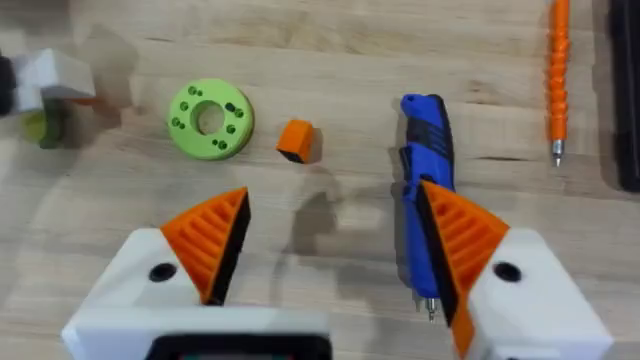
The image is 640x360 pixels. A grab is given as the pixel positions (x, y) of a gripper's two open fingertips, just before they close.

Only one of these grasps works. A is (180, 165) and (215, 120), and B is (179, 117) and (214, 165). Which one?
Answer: A

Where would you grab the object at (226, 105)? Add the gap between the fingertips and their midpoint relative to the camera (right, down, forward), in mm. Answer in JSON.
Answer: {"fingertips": [[173, 148], [209, 76]], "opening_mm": 90, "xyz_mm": [-149, -70, 409]}

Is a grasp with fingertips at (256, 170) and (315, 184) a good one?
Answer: No

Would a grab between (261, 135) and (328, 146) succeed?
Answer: Yes

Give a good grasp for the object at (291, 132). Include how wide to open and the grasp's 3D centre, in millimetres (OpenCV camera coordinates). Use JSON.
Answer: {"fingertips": [[273, 133], [317, 142]], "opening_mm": 43, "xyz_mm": [-27, -35, 346]}

